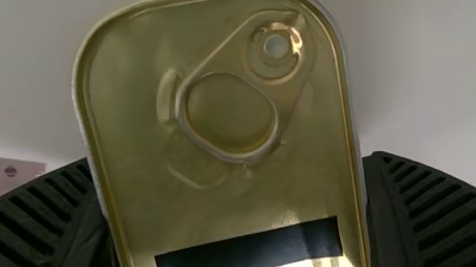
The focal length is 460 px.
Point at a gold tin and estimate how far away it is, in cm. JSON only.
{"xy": [228, 199], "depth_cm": 9.9}
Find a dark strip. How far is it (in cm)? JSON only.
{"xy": [245, 255], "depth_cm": 10.1}
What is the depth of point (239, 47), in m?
0.096
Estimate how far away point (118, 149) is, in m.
0.096
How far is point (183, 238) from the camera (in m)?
0.099
